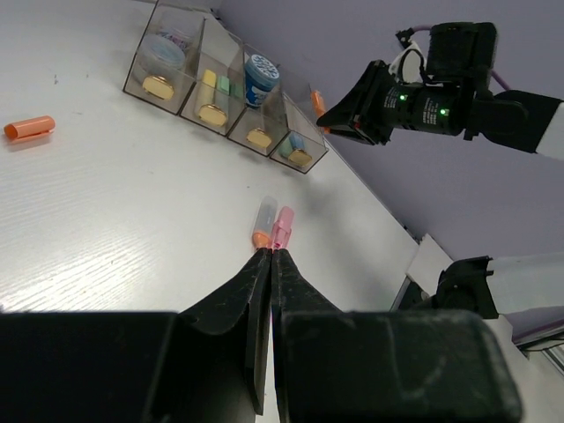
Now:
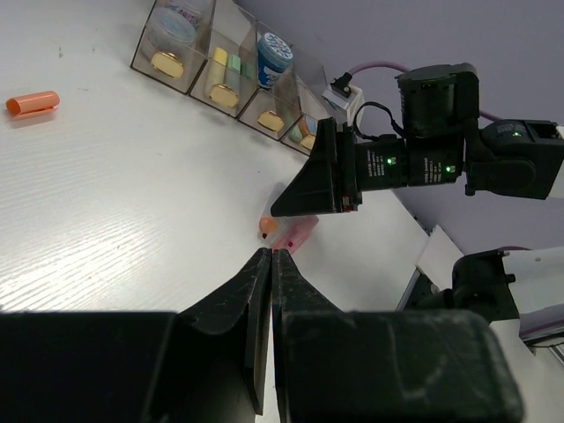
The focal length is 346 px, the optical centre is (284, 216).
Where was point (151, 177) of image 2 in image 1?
[143, 194]
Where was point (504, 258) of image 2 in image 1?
[490, 262]
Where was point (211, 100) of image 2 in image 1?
[201, 119]
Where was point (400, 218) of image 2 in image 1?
[389, 227]
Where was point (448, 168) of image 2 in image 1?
moved
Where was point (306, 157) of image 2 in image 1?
[295, 171]
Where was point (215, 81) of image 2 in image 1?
[204, 102]
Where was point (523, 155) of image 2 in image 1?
moved
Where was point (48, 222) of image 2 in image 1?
[44, 240]
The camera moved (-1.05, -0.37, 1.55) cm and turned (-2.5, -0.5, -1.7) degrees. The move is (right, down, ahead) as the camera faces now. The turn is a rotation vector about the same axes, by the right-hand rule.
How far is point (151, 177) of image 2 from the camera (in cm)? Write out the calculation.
In image 1: (143, 194)
Lens distortion: small
Corrected for the turn = (143, 194) rotated by (2.5, 0.5, 1.7) degrees = (147, 175)
Parallax in x = 147 - 151 = -4 px, too small to triangulate
Estimated depth ≈ 36.9 cm
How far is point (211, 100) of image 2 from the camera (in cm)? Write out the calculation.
In image 1: (201, 119)
Lens distortion: small
Corrected for the turn = (201, 119) rotated by (2.5, 0.5, 1.7) degrees = (206, 100)
Parallax in x = 206 - 211 = -5 px, too small to triangulate
Estimated depth ≈ 48.1 cm
